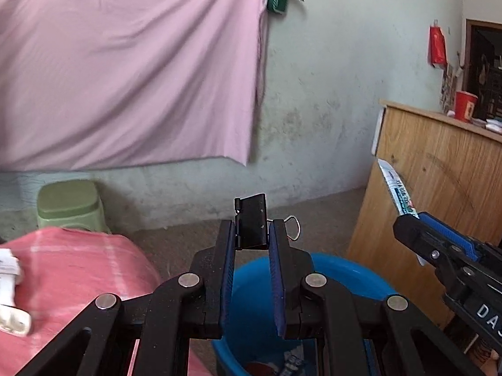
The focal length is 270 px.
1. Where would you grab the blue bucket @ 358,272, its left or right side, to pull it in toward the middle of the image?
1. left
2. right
1. left
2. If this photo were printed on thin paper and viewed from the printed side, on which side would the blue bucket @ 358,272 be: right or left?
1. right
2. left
1. right
